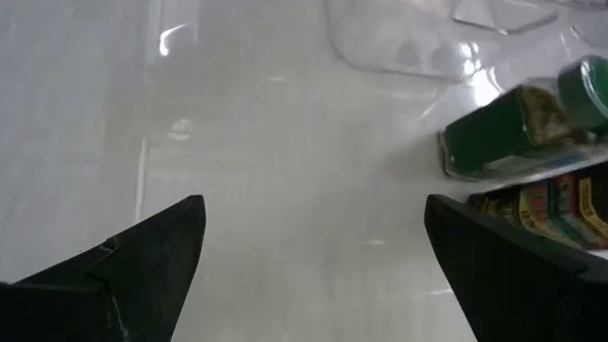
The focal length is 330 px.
sideways offset the yellow-lidded jar @ (566, 209) vs gripper
In centimetres, please.
Answer: My estimate is 14.2 centimetres right.
After going 8.9 centimetres forward, am I still short of the yellow-lidded jar @ (566, 209)? True or false?
Answer: false
